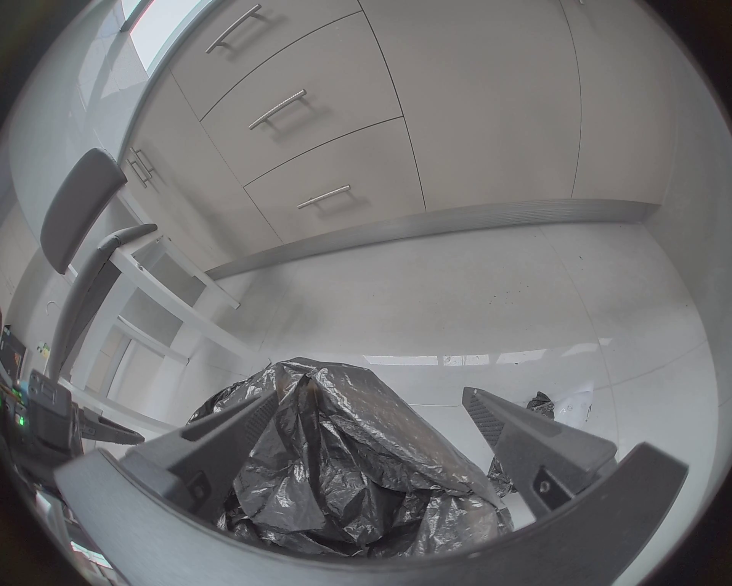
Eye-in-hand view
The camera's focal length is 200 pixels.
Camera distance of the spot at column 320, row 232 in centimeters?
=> 56.5 cm
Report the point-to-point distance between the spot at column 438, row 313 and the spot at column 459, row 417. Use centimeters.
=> 20.6 cm
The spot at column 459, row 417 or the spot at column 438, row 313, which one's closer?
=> The spot at column 459, row 417
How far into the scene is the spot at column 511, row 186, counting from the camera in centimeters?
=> 35.4 cm
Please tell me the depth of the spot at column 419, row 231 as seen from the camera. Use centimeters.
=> 56.6 cm
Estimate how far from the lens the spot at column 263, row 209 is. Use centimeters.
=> 52.2 cm
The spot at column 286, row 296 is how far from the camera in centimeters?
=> 62.4 cm
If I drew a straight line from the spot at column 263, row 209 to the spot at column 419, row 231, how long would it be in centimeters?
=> 47.1 cm
